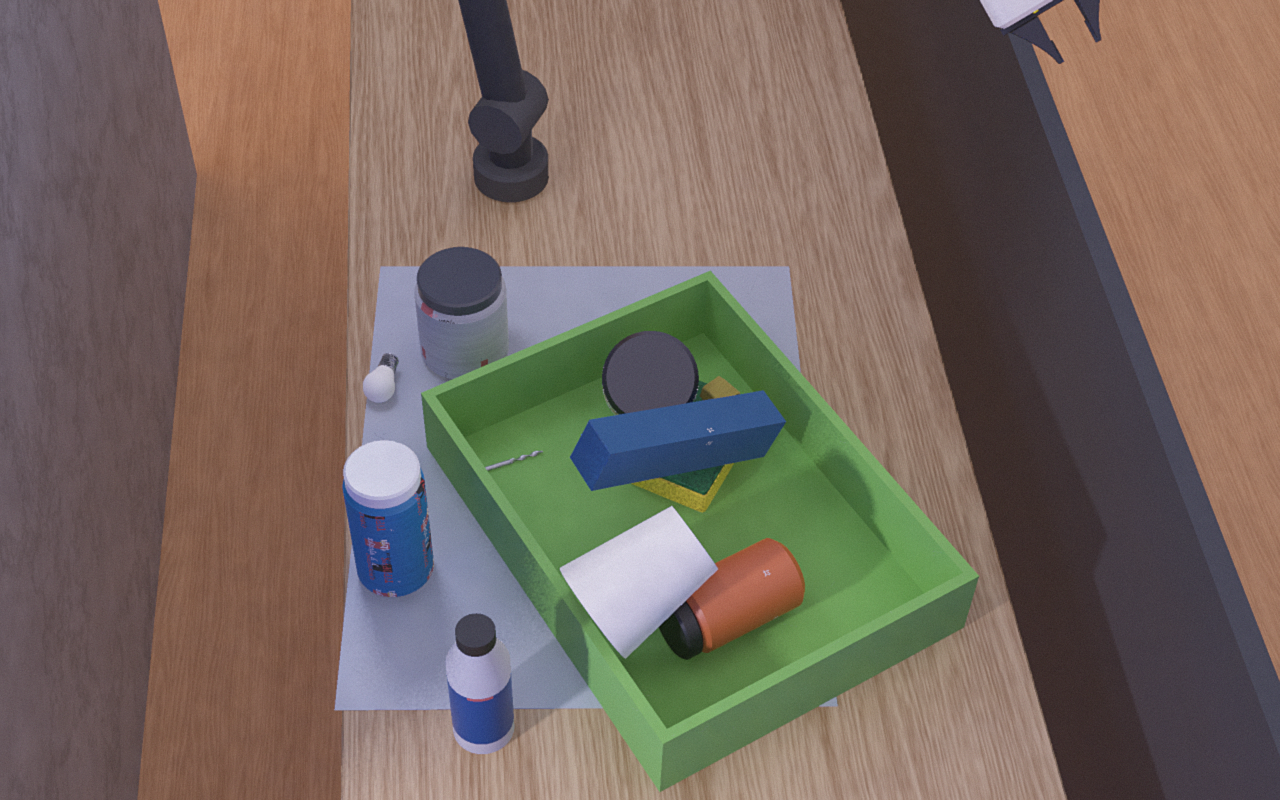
camera range to the box near (676,439) - 4.7 ft
distance pixel (1238,514) to pixel (245,450) - 4.9 ft
viewer distance to the cup near (639,578) - 4.4 ft
more remote of pixel (245,450) and pixel (663,755) - Pixel (245,450)
Euclidean distance the box near (676,439) to the cup near (639,578) - 0.5 ft
sensor-to-jar near (736,599) distance - 4.6 ft
